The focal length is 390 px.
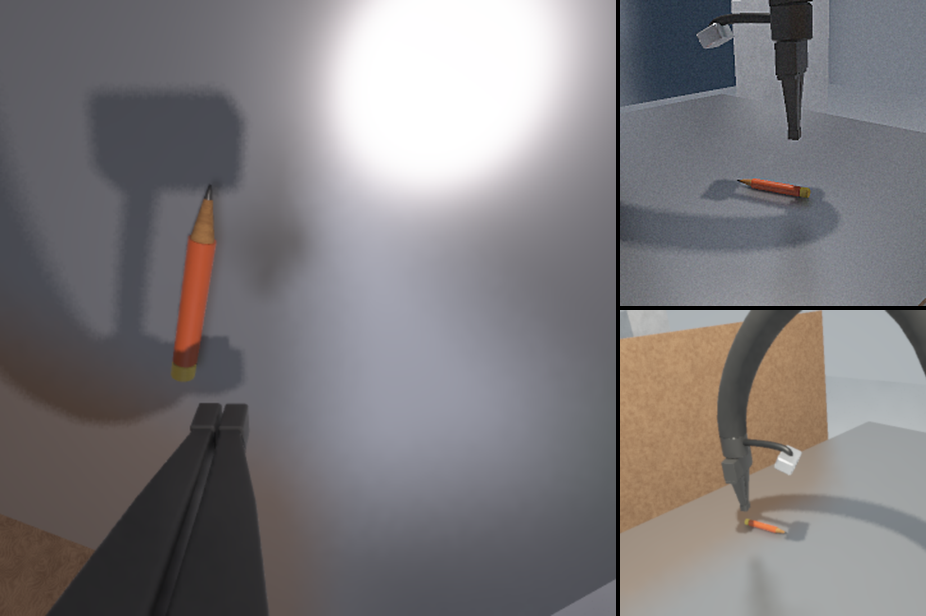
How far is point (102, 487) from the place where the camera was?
0.964 ft

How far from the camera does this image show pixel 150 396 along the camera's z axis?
254mm

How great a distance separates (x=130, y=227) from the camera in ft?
0.672

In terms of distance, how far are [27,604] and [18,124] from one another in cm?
55.3

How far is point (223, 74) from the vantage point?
0.173 meters

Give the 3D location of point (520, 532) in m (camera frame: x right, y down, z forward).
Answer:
(0.166, 0.175, 0.305)

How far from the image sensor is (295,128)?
18.2 cm

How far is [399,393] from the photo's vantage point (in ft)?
0.816

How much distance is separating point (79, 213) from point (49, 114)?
0.151 ft

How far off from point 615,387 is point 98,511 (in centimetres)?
37.7

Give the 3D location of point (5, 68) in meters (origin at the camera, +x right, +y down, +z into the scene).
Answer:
(-0.135, -0.107, 0.174)

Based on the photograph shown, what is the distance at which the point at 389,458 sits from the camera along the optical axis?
10.78 inches

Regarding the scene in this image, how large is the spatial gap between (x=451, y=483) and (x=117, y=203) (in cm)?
28.3

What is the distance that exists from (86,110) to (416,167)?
0.157 meters

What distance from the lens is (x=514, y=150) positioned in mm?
185

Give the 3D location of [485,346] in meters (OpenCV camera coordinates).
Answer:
(0.106, 0.023, 0.232)

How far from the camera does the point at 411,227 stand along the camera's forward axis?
0.662 feet

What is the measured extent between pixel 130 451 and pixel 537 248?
11.36 inches
